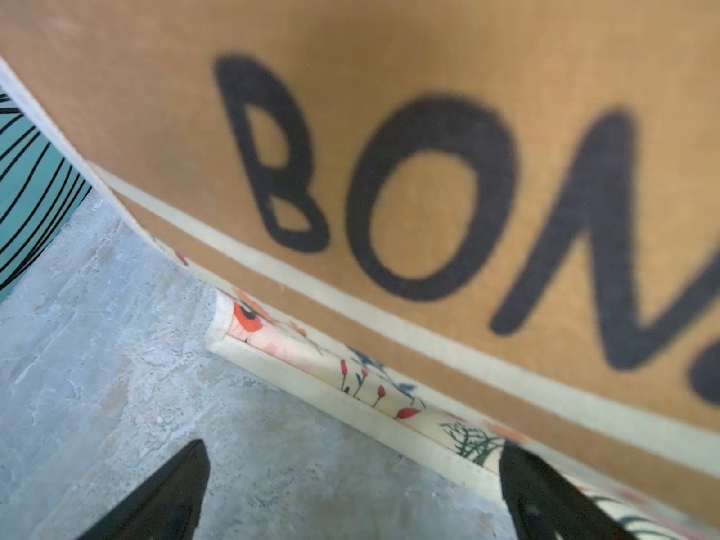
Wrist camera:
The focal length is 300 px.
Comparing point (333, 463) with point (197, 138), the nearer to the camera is point (197, 138).
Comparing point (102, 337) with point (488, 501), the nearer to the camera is point (488, 501).
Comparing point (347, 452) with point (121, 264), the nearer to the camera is point (347, 452).
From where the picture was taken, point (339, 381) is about 15.6 cm away.
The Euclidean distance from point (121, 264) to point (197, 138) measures 18.5 cm.
